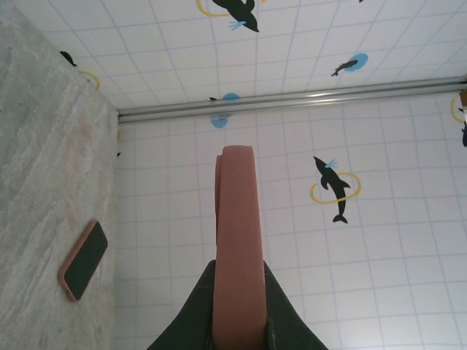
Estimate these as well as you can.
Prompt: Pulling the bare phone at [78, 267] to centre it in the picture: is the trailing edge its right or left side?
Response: left

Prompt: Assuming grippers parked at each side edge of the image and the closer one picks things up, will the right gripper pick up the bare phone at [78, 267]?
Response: no

